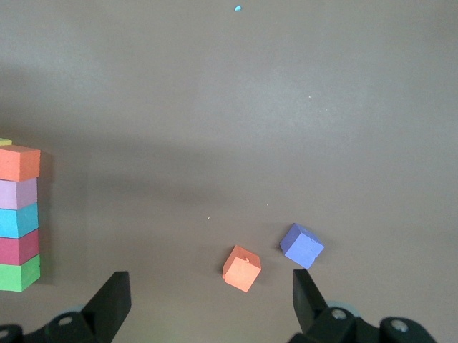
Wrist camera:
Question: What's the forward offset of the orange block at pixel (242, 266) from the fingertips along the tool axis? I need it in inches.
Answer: ~15.0 inches

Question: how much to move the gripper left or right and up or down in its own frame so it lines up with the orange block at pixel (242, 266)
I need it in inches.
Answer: 1.5 inches right, then 6.9 inches down

